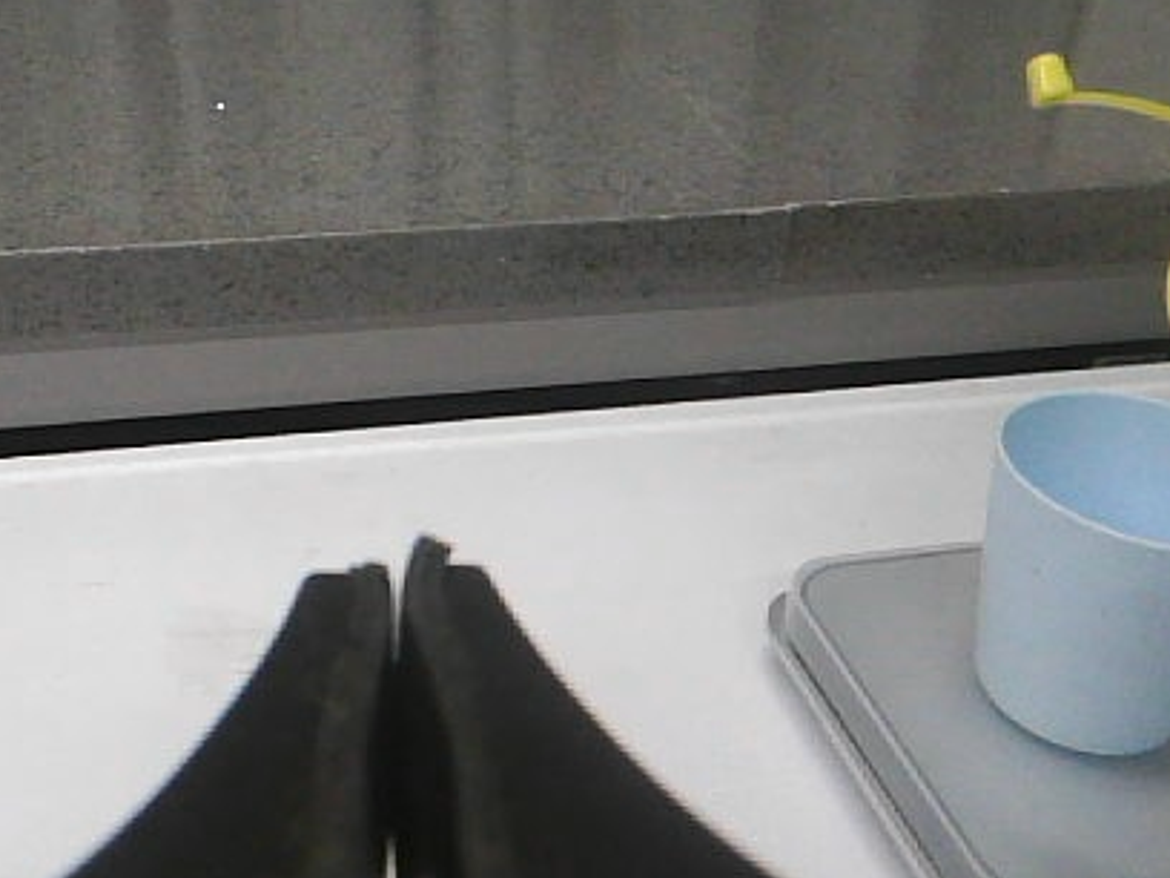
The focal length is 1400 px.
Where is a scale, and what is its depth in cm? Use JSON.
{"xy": [1079, 773], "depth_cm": 39.3}
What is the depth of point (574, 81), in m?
0.729
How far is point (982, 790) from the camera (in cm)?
38.9
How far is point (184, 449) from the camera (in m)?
0.597
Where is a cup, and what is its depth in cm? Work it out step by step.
Location: (1125, 606)
Endpoints: (1105, 755), (1164, 404)
Apparent size = √((1164 - 1105)² + (755 - 404)²) = 356 px
Physical size ≈ 10.0 cm
Depth = focal length × physical size / apparent size = 1400 × 10.0 / 356 = 39.3 cm
